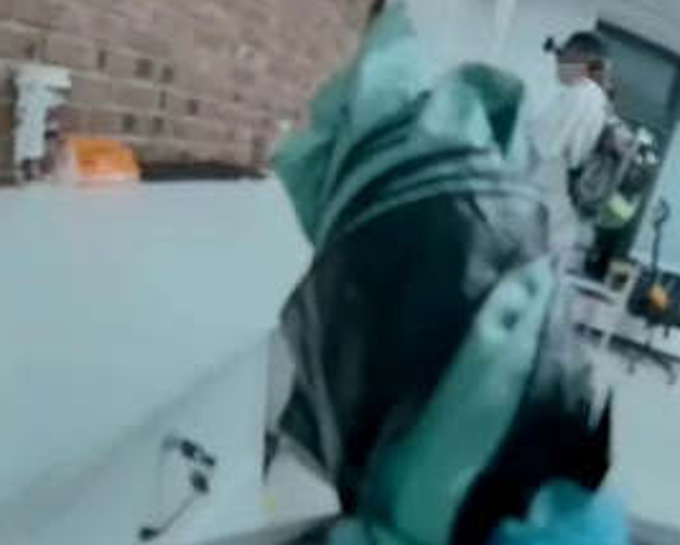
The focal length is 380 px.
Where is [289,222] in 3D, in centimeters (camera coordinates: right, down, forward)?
(-8.9, -8.6, 68.9)

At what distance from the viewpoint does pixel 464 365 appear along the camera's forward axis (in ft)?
0.22

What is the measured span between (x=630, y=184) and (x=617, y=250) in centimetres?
177.6

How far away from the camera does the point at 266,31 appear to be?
1086mm

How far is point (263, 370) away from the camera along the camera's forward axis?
1.511ft

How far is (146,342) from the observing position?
0.835 feet

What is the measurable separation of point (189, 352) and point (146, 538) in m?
0.20

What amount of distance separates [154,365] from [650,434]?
7.212 ft

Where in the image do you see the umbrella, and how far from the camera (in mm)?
[436, 311], 72 mm

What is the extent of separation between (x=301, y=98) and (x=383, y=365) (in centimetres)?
148.6

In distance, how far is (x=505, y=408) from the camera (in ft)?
0.21

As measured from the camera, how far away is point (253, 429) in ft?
1.55

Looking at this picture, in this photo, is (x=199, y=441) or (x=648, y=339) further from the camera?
(x=648, y=339)

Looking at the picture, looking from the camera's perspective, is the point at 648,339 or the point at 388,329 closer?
the point at 388,329

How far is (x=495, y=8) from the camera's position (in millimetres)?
1442

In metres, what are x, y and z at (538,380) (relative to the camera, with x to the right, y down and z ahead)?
(0.038, 0.021, 0.066)

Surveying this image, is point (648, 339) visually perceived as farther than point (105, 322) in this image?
Yes

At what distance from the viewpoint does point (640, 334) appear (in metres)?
2.29
